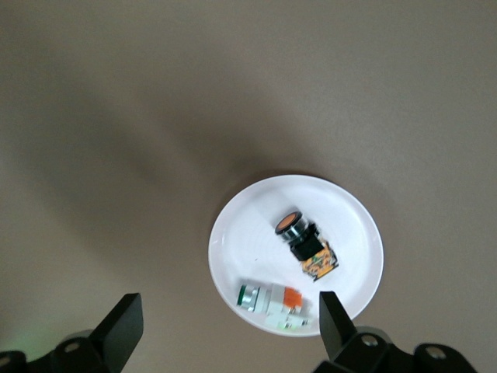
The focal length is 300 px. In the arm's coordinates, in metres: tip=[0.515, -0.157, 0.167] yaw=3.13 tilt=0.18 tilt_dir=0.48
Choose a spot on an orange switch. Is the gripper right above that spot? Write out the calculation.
Orange switch: pixel (304, 238)
Going straight down, the gripper lands at: (262, 212)
Offset right in the image ≈ 0.044 m
Offset up in the image ≈ -0.021 m
Image right, in the arm's axes = (cos(yaw), sin(yaw)) = (cos(3.13), sin(3.13)) = (-1.000, 0.012)
Image up, in the arm's axes = (-sin(yaw), cos(yaw)) = (-0.012, -1.000)
Move = offset right × image right + offset up × image up = 0.044 × (-1.000, 0.012) + (-0.021) × (-0.012, -1.000) = (-0.044, 0.022) m
New position = tip + move = (0.515, -0.157) + (-0.044, 0.022) = (0.471, -0.135) m
Distance to move = √((-0.044)² + 0.022²) = 0.049 m
Lined up (within 0.02 m)? 0.049 ≥ 0.02, so no
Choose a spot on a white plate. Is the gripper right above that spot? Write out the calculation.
White plate: pixel (246, 231)
Going straight down, the gripper lands at: (262, 212)
Offset right in the image ≈ -0.018 m
Offset up in the image ≈ -0.023 m
Image right, in the arm's axes = (cos(yaw), sin(yaw)) = (cos(3.13), sin(3.13)) = (-1.000, 0.012)
Image up, in the arm's axes = (-sin(yaw), cos(yaw)) = (-0.012, -1.000)
Move = offset right × image right + offset up × image up = -0.018 × (-1.000, 0.012) + (-0.023) × (-0.012, -1.000) = (0.018, 0.023) m
New position = tip + move = (0.515, -0.157) + (0.018, 0.023) = (0.533, -0.134) m
Distance to move = √(0.018² + 0.023²) = 0.029 m
Lined up (within 0.02 m)? 0.029 ≥ 0.02, so no
